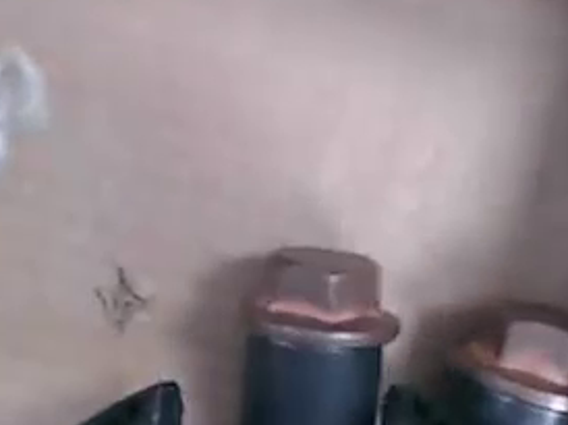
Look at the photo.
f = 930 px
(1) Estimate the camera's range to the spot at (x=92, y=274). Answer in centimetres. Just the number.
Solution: 14.1
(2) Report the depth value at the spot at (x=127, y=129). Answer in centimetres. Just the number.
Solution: 13.9
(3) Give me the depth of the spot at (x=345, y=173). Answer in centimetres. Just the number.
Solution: 14.0
